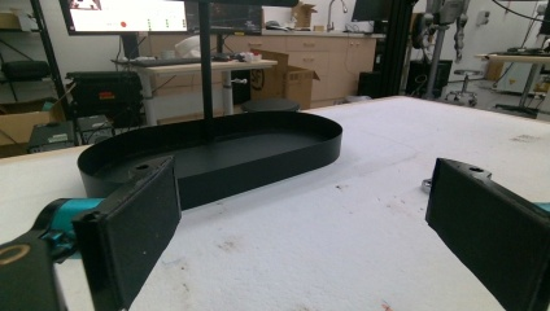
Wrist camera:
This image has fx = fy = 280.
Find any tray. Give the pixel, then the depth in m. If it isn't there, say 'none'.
(214, 156), 0.3 m
